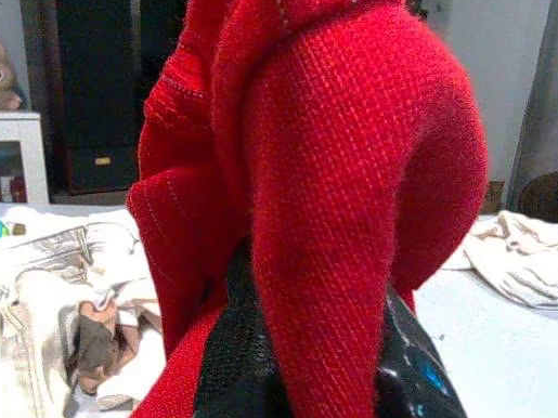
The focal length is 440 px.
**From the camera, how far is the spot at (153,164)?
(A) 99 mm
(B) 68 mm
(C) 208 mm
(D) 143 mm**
A

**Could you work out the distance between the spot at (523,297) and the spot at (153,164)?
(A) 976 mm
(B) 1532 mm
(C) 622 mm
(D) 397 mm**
C

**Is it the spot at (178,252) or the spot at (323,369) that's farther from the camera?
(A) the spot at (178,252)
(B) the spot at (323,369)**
A

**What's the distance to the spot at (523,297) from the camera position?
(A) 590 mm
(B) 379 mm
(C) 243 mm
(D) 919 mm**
A

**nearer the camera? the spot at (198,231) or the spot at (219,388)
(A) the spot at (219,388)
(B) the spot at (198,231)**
A

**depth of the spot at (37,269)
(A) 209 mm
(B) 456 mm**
B

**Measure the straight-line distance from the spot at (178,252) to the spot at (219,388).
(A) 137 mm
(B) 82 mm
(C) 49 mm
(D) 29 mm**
C

